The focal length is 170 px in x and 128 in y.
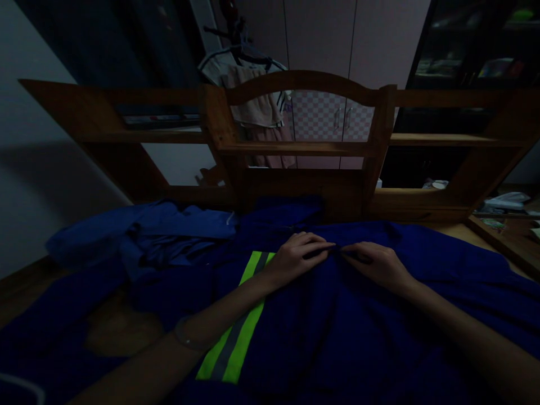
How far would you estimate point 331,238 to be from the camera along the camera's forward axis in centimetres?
34.6

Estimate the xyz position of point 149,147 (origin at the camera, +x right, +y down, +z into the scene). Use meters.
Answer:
(-0.496, -0.316, 0.935)

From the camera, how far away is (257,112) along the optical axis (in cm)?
115.6

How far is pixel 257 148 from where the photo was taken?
0.417 m

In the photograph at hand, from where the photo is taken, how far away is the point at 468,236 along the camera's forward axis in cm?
33.2

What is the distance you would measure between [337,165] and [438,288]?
1.566m

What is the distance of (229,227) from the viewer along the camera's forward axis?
0.459 m

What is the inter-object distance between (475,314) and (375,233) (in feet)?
0.697

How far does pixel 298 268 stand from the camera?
0.272 meters

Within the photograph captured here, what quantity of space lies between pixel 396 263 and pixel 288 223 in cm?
23.0

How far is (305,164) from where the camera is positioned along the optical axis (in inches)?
67.00

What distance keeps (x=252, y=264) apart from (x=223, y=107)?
1.474 feet

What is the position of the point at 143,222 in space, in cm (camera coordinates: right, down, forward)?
(-24.6, 5.5, 44.1)

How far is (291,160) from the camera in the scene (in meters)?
1.533

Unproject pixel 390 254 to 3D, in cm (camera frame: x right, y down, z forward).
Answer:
(18.2, 10.9, 23.0)

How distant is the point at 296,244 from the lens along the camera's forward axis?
28.9cm
